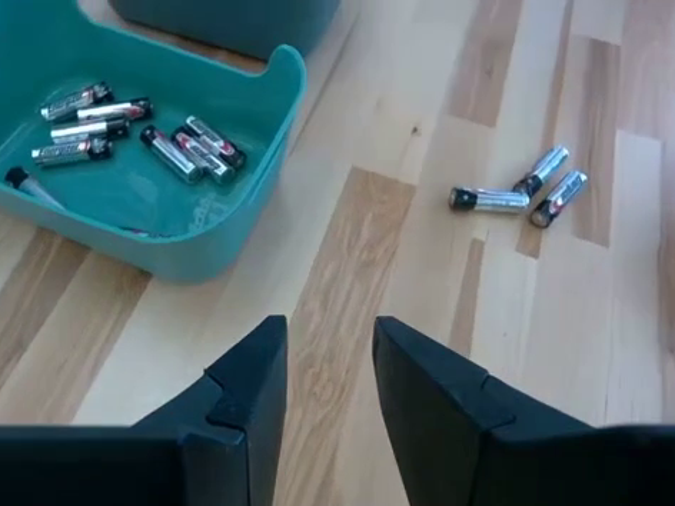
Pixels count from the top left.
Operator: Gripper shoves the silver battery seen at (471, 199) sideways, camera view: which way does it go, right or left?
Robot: Right.
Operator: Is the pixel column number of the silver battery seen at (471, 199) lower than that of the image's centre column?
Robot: No.
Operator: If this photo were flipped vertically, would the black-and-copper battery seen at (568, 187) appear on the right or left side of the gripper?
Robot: Right.
